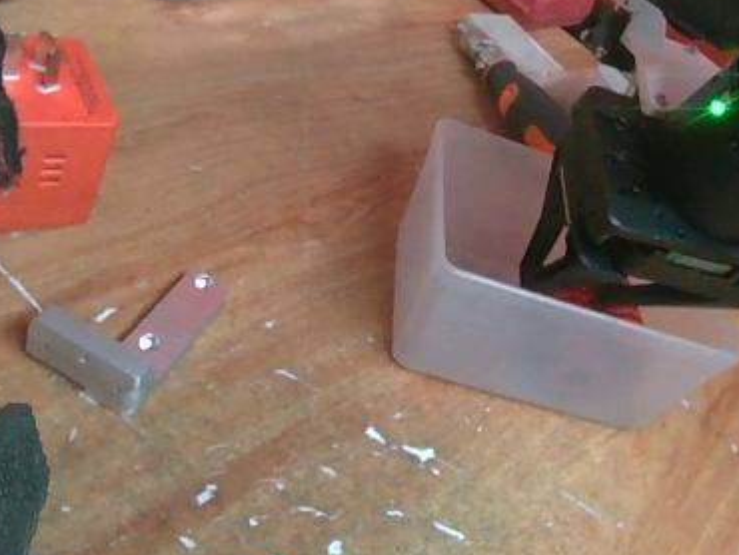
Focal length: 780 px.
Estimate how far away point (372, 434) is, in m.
0.318
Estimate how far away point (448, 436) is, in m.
0.331
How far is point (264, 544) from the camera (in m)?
0.267
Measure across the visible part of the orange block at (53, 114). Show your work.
Physical span: about 8.5 cm
Opposite edges: (8, 229), (82, 42)
Span in pixels = sqrt((82 - 8)^2 + (229 - 42)^2) = 201 px
